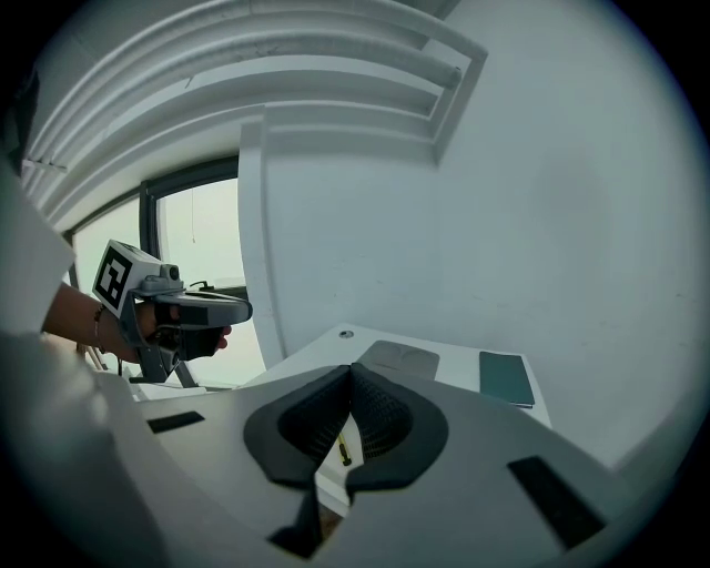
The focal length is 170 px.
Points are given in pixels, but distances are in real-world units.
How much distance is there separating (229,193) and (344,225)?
795 mm

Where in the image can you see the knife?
(344,453)

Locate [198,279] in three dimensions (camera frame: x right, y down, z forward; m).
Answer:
(-1.069, -0.015, 0.897)

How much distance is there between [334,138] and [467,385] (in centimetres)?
112.8

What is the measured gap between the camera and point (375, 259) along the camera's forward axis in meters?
0.837

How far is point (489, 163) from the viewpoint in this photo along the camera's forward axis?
1.610ft

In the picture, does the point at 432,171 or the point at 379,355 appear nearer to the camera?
the point at 379,355

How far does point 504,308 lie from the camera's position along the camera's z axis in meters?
0.535

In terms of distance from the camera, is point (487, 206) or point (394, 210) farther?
point (394, 210)

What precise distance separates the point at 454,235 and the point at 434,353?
0.644 metres

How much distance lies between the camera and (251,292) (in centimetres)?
69.5

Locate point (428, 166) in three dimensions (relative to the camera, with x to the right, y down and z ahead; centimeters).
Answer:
(42.5, -65.8, 80.9)

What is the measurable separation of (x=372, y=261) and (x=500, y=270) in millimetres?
577

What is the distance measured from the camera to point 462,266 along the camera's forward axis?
2.479 feet

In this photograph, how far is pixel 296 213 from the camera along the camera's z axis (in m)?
0.714

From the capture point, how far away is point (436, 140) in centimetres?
75.0

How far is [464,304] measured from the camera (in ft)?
2.494

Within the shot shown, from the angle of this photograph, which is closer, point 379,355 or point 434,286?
point 379,355
